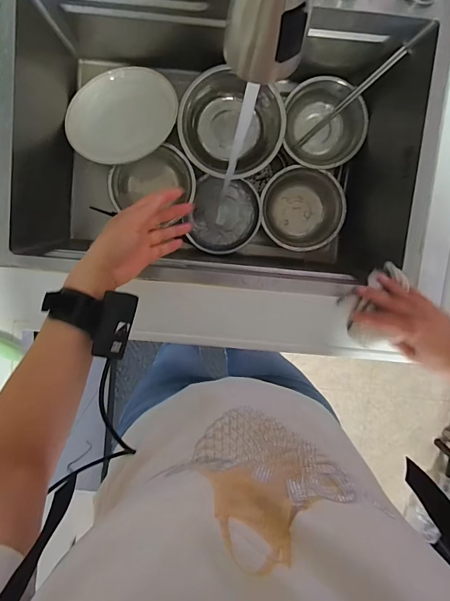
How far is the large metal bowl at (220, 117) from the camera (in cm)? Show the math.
Edges: (221, 65), (221, 178)
Actual span ~ 21.3 cm
Span in pixels = 178 - 65 = 113 px
Focal length ~ 380 px
Depth = focal length * actual span / span in pixels = 380 * 21.3 / 113 = 71.6 cm
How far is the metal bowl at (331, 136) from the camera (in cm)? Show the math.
Edges: (324, 76), (324, 170)
Actual span ~ 17.7 cm
Span in pixels = 170 - 76 = 94 px
Depth = focal length * actual span / span in pixels = 380 * 17.7 / 94 = 71.6 cm
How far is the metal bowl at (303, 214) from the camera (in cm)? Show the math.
Edges: (301, 166), (301, 252)
Actual span ~ 16.3 cm
Span in pixels = 252 - 166 = 86 px
Depth = focal length * actual span / span in pixels = 380 * 16.3 / 86 = 72.0 cm
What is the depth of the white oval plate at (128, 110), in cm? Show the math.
Edges: (65, 116), (177, 115)
Actual span ~ 19.8 cm
Span in pixels = sqrt((177 - 65)**2 + (116 - 115)**2) = 112 px
Depth = focal length * actual span / span in pixels = 380 * 19.8 / 112 = 67.2 cm
